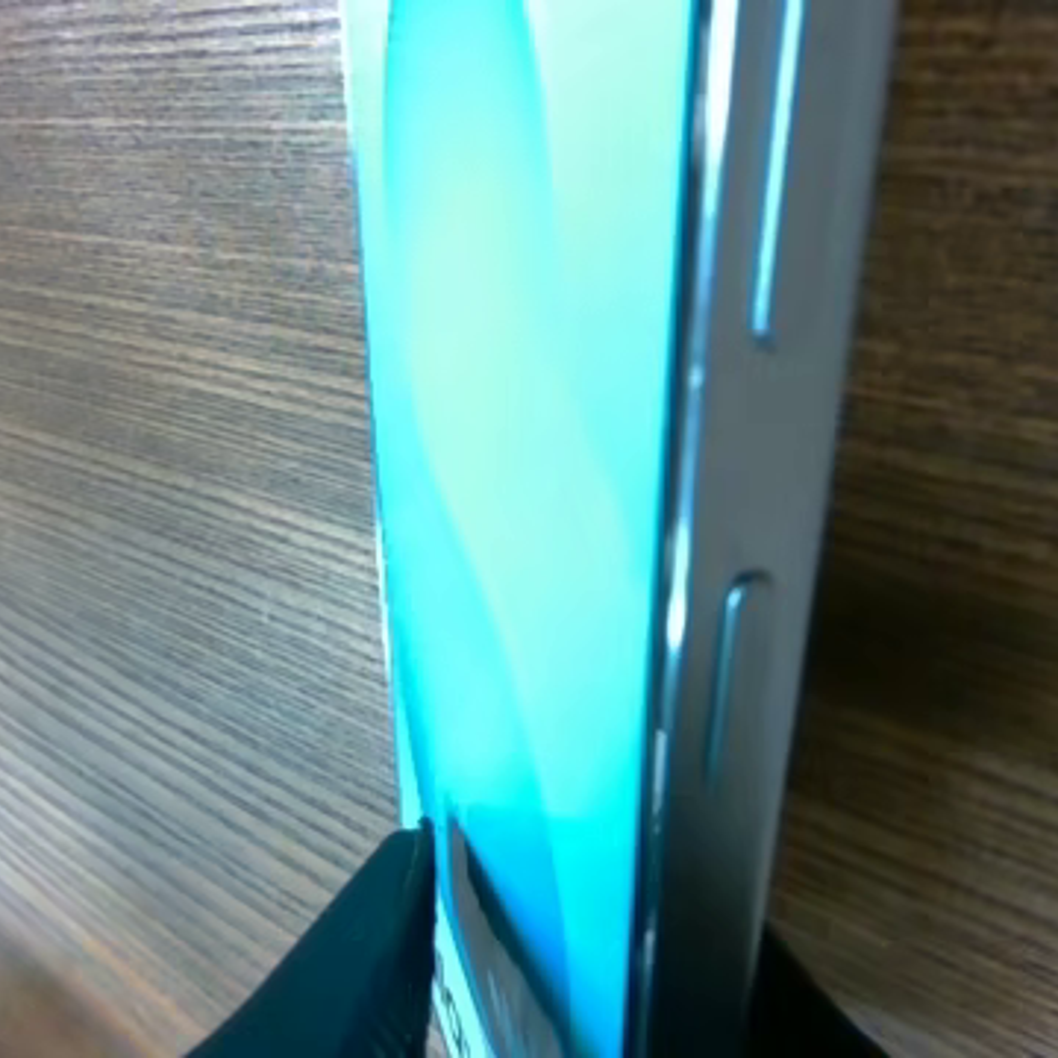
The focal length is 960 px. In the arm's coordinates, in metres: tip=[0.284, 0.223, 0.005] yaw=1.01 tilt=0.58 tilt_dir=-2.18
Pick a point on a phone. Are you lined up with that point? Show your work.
Phone: pixel (615, 148)
Spot straight below the gripper: (541, 875)
Error right in the picture ≈ 0.008 m
Error up in the picture ≈ 0.068 m
Picture right, in the arm's axes = (cos(yaw), sin(yaw)) = (cos(1.01), sin(1.01)) = (0.532, 0.847)
Picture up, in the arm's axes = (-sin(yaw), cos(yaw)) = (-0.847, 0.532)
Move = error right × picture right + error up × picture up = 0.008 × (0.532, 0.847) + 0.068 × (-0.847, 0.532) = (-0.053, 0.043) m
Goal = tip + move = (0.284, 0.223) + (-0.053, 0.043) = (0.231, 0.266) m
Length of the move = √((-0.053)² + 0.043²) = 0.068 m
Lined up (within 0.02 m)? 0.068 ≥ 0.02, so no
